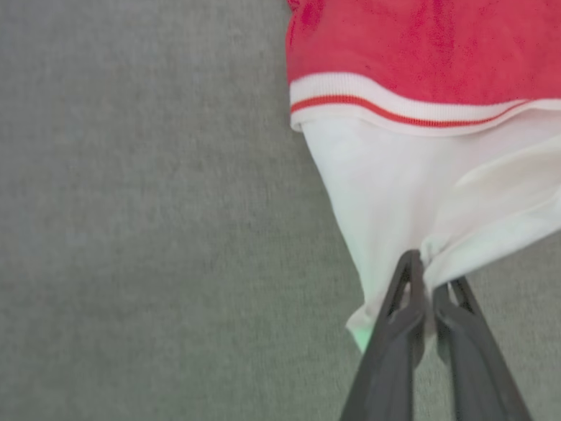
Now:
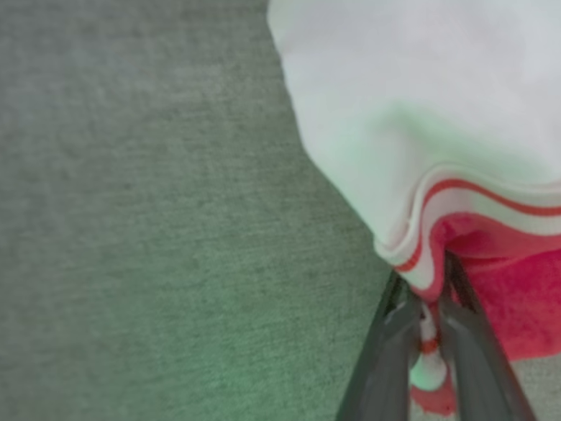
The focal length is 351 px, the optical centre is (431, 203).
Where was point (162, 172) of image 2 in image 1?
[293, 225]
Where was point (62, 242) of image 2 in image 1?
[235, 262]
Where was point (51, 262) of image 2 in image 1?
[227, 273]
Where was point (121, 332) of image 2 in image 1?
[257, 315]
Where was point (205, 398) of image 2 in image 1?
[297, 359]
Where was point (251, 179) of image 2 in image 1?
[336, 229]
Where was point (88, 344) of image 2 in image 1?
[236, 322]
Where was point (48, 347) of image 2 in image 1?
[213, 324]
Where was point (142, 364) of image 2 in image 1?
[265, 335]
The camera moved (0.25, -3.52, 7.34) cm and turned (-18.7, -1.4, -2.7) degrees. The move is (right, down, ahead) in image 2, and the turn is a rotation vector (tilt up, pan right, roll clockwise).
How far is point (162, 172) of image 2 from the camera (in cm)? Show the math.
Match in image 1: (293, 225)
Lens distortion: too large to triangulate
Estimated depth ≈ 7.3 cm
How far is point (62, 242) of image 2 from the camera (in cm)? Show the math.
Match in image 1: (235, 262)
Lens distortion: too large to triangulate
Estimated depth ≈ 7.1 cm
